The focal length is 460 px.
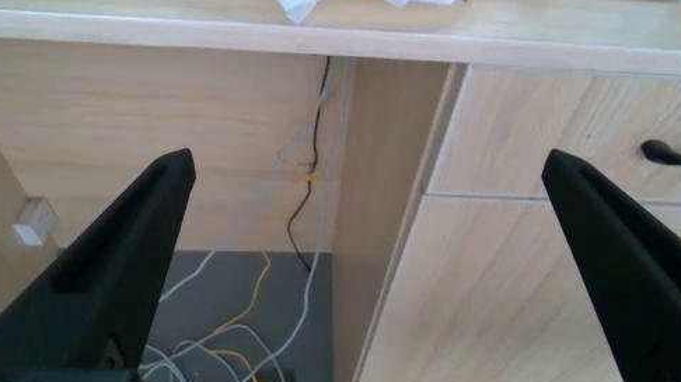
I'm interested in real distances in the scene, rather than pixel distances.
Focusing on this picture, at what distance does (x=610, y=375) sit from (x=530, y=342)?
0.24 meters

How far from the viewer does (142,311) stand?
3.81 inches

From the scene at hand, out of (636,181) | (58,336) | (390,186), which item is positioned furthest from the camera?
(390,186)

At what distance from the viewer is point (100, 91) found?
883 mm

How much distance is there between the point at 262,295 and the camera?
46.72 inches

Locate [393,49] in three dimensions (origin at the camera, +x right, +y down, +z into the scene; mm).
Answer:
(32, -87, 283)

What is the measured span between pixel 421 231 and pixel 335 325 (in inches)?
26.93

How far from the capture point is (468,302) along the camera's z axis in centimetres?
57.0

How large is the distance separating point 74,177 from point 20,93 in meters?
0.24

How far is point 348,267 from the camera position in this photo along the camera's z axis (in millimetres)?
890

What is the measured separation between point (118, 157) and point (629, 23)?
981mm

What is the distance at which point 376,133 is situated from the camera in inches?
23.35

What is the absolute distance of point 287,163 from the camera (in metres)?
1.02

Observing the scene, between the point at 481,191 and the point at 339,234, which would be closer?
the point at 481,191

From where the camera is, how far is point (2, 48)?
81.4 centimetres

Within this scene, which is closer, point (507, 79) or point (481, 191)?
point (507, 79)

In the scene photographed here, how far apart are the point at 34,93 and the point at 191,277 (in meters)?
0.56

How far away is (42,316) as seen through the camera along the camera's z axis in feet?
0.25

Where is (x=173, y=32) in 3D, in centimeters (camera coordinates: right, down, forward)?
(-9.9, -9.3, 26.9)

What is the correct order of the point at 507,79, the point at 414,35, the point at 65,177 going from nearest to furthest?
the point at 414,35
the point at 507,79
the point at 65,177

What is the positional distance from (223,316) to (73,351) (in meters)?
1.14

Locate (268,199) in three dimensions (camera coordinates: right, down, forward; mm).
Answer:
(-175, 21, 1115)

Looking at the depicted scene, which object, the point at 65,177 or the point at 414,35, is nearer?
the point at 414,35
